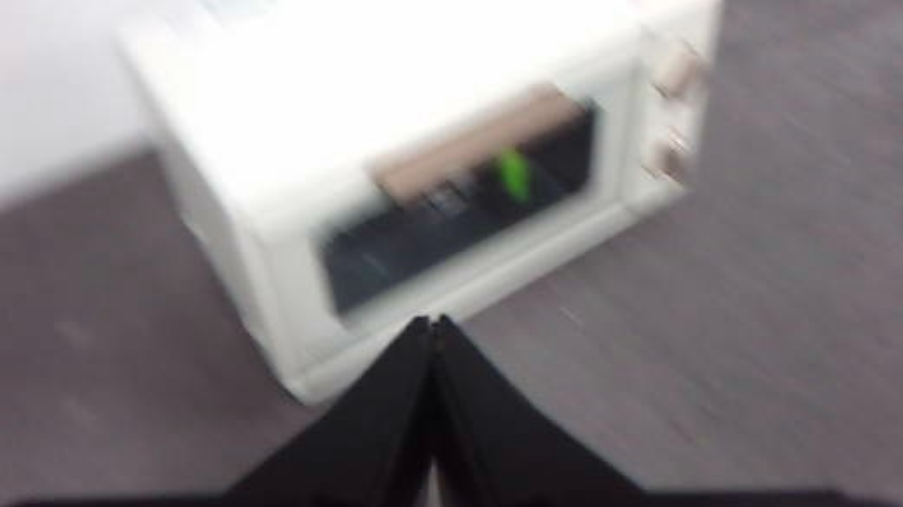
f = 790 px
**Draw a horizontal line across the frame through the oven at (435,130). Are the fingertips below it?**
Yes.

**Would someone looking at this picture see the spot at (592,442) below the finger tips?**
Yes.

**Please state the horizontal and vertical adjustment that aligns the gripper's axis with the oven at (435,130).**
The alignment correction needed for the oven at (435,130) in the tool frame is 0.1 inches to the right and 2.5 inches down.

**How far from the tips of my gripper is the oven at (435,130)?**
The fingertips are 13.6 inches from the oven at (435,130).

